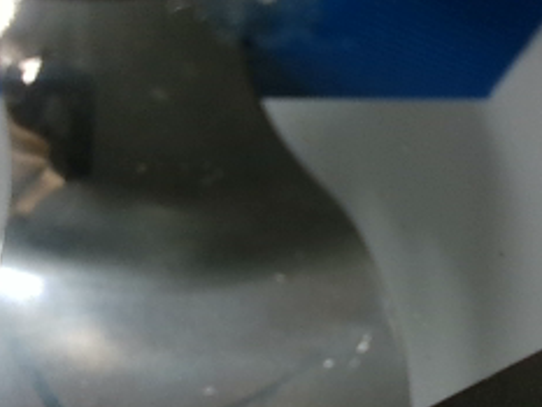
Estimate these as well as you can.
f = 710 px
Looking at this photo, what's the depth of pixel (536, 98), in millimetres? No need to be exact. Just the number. 115
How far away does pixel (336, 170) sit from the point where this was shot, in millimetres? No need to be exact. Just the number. 122
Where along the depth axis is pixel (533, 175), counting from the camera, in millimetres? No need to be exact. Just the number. 120
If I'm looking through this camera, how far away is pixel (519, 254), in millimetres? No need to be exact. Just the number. 125
